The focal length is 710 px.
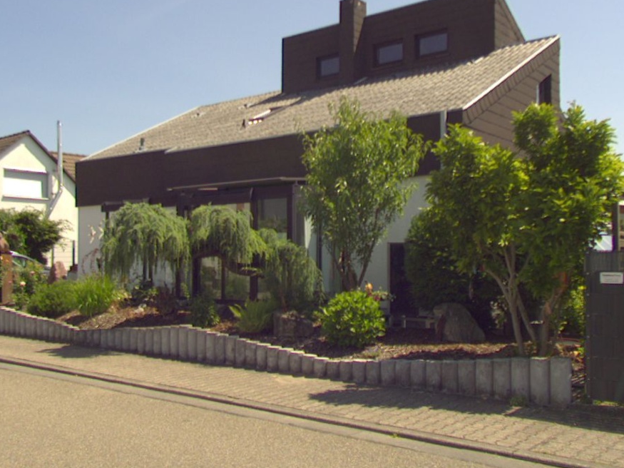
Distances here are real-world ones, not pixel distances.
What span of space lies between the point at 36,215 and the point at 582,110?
21822 mm

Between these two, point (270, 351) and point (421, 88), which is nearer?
point (270, 351)

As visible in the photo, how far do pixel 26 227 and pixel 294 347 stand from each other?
1840 centimetres

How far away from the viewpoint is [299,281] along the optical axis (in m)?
12.8

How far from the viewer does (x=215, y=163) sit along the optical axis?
55.2 feet

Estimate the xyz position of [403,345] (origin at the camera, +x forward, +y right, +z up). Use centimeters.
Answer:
(978, 122, -147)

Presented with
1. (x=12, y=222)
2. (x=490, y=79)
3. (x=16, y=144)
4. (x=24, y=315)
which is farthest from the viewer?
(x=16, y=144)

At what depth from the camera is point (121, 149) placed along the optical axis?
847 inches

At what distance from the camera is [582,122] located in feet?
26.0

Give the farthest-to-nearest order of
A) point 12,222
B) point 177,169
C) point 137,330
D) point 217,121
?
1. point 12,222
2. point 217,121
3. point 177,169
4. point 137,330

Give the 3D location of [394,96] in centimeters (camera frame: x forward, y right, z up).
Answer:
(1656, 185, 305)

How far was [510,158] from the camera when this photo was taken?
26.7ft

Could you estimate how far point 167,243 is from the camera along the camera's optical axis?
37.2 ft

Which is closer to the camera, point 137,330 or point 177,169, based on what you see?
point 137,330

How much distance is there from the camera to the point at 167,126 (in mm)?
23504

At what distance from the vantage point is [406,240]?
11274 mm

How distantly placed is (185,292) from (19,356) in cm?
455

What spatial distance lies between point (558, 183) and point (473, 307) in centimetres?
281

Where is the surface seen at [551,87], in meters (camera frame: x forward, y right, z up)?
(17.04, 5.51, 3.29)

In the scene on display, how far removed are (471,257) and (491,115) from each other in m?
4.95

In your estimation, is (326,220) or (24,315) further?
(24,315)

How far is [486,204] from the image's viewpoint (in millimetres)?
7929

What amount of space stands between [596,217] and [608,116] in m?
1.12
